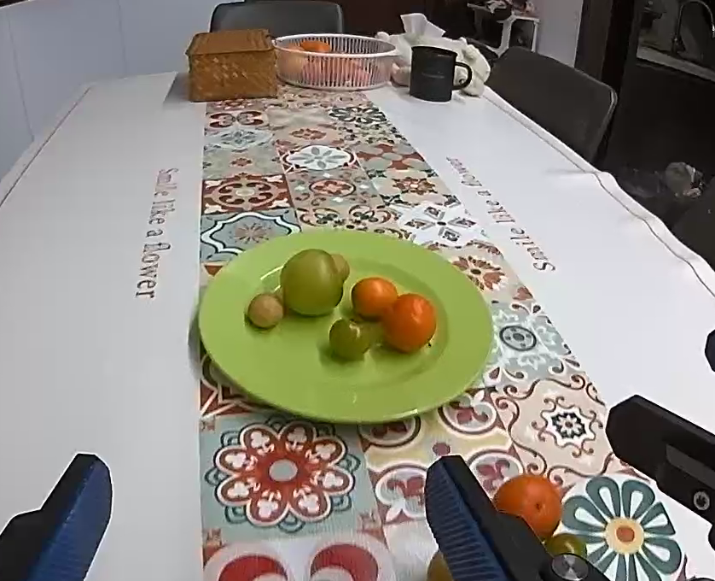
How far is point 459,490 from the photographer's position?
0.336ft

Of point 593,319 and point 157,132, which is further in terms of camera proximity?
point 157,132

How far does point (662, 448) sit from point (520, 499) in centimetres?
15.4

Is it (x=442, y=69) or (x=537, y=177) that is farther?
(x=442, y=69)

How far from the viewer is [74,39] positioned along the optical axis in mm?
1586

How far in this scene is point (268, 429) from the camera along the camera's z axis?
0.32 m

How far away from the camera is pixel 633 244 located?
1.868 ft

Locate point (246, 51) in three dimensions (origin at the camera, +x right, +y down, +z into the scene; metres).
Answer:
(-0.181, -0.422, 0.842)

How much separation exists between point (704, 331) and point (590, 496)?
27.1 cm

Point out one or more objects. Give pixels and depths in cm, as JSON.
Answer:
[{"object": "patterned tile-print runner", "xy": [316, 173], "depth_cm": 63.2}]

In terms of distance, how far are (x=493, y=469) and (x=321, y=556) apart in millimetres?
121

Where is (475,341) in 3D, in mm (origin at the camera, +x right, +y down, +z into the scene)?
(86, 36, 374)

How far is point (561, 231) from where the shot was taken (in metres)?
0.57

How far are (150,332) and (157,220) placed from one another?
7.16 inches

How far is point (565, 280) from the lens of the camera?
48.9cm

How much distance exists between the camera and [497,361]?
388 mm

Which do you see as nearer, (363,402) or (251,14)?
(363,402)

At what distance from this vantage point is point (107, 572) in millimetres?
225
